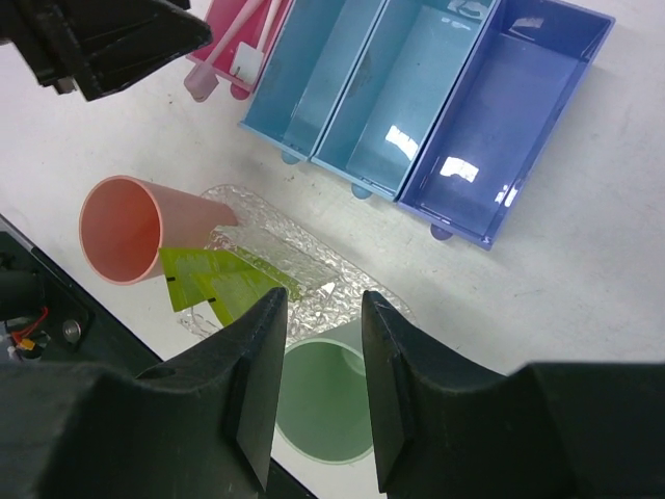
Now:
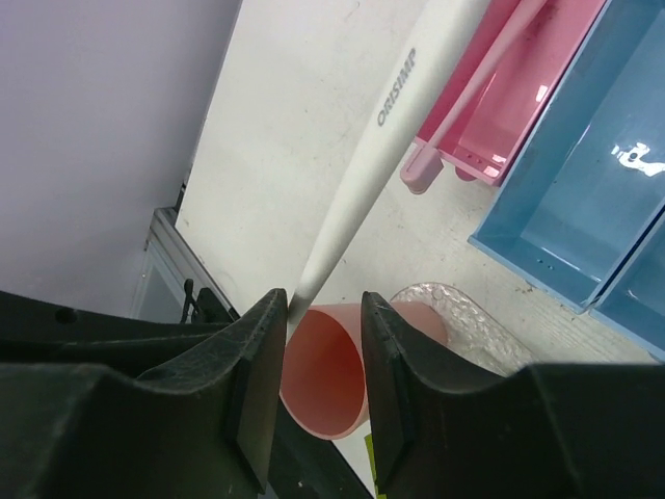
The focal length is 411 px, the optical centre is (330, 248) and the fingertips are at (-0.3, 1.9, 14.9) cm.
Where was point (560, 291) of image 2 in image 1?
[295, 150]
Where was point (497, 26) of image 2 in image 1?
out of view
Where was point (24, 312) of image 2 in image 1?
out of view
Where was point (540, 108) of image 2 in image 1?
[279, 28]
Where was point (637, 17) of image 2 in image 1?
out of view
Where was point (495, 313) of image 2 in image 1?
[271, 199]
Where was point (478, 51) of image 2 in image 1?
out of view
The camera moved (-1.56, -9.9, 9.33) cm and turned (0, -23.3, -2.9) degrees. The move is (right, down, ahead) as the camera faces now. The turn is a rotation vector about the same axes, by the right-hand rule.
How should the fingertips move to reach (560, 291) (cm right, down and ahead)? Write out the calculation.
In image 1: (295, 150)
Lens distortion: small
Corrected for the turn = (295, 150) rotated by (0, 23.3, 2.9) degrees = (472, 148)
Parallax in y = 148 − 291 = -143 px
Pixels from centre = 148 − 248 = -100 px
Depth = (focal length × move down − pixels from centre × move ahead) ÷ parallax = (411 × (-9.9) − (-100) × 9.33) ÷ (-143) = (-4068.9 − (-933)) ÷ (-143) = -3135.9 ÷ (-143) = 21.9 cm
Right of the camera ≈ 12.4 cm
Down from the camera ≈ 2.4 cm
Offset = (right, down, depth) − fingertips = (12.4, 2.4, 21.9) − (-0.3, 1.9, 14.9) = (12.7, 0.5, 7.0) cm
Between the fingers? no
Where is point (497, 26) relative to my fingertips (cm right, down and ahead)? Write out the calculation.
In image 1: out of view, so can't triangulate
Depth ≈ 26.5 cm
Right of the camera ≈ 10.9 cm
Down from the camera ≈ -14.5 cm
Offset = (right, down, depth) − fingertips = (10.9, -14.5, 26.5) − (-0.3, 1.9, 14.9) = (11.2, -16.4, 11.6) cm
Between the fingers? no
